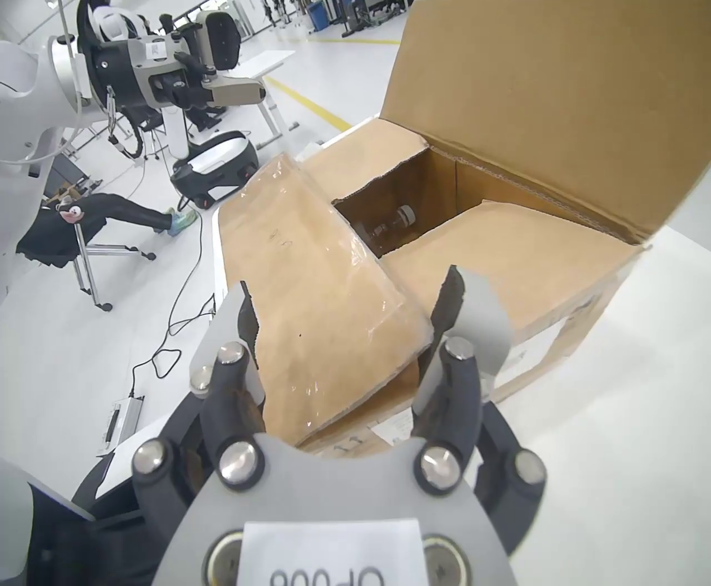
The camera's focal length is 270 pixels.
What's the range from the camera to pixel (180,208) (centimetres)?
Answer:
234.2cm
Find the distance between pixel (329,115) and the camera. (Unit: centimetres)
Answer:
246.6cm
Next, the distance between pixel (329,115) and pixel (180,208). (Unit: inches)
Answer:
63.4in
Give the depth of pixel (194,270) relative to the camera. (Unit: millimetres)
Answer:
1732mm
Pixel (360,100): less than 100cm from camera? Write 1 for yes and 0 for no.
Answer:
0
